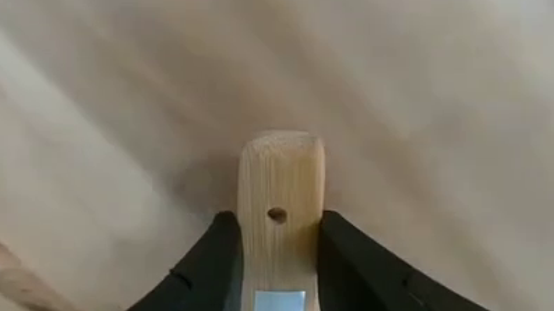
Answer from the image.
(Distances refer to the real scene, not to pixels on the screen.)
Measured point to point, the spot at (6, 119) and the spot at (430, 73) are 11.1 cm apart.
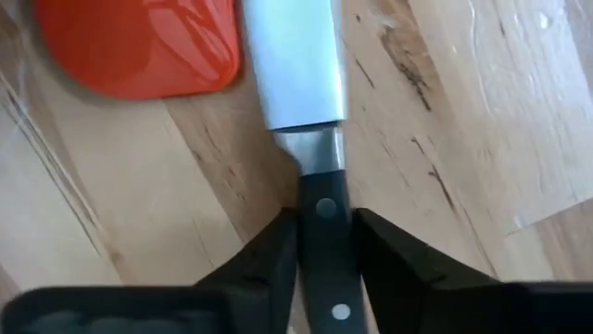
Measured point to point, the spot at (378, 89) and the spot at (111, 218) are 9.4 cm apart.
